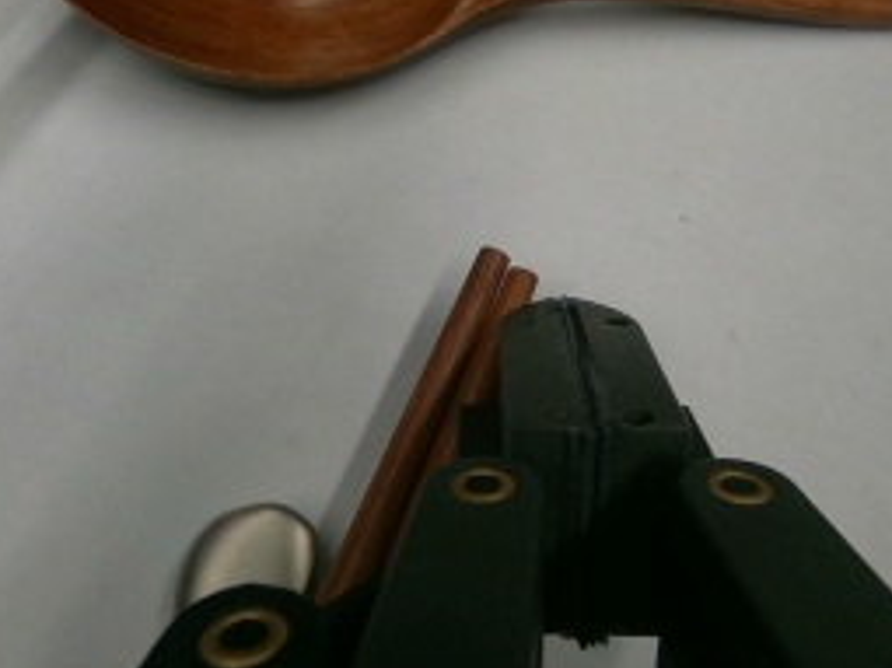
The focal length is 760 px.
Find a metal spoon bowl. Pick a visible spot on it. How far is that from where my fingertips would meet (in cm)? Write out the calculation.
Where the fingertips would meet: at (561, 365), depth ≈ 11.4 cm
Metal spoon bowl: at (253, 554), depth ≈ 9.6 cm
Ahead = object depth − fingertip depth = 9.6 − 11.4 = -1.8 cm
Right of the fingertips ≈ -4.0 cm
Down from the fingertips ≈ 2.3 cm
Total distance = √(ahead² + right² + down²) = √((-1.8)² + (-4.0)² + 2.3²) = 5.0 cm
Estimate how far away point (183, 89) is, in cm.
12.8
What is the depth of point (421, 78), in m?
0.133
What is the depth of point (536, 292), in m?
0.120
